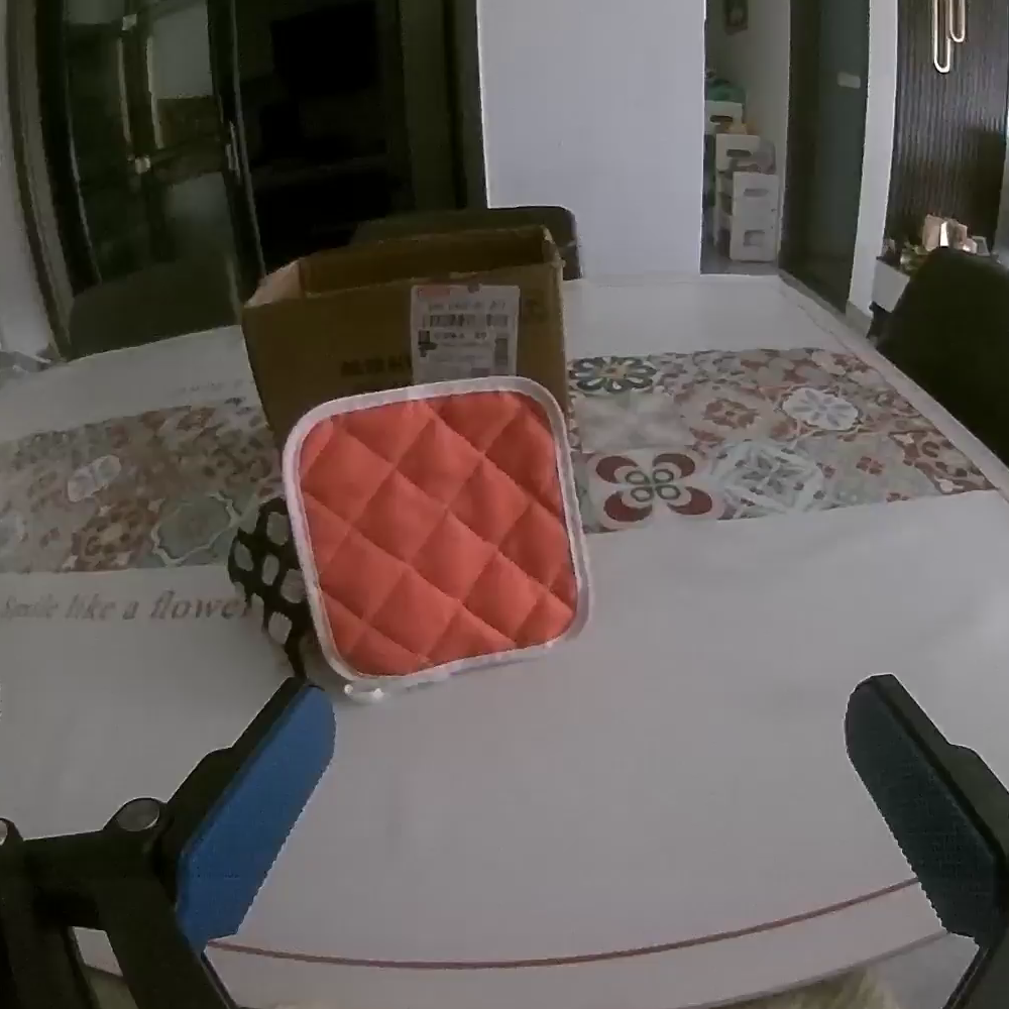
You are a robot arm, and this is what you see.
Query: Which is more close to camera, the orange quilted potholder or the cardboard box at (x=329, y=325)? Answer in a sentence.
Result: The nearer one is the orange quilted potholder.
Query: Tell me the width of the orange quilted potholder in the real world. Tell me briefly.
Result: About 14.7 cm across.
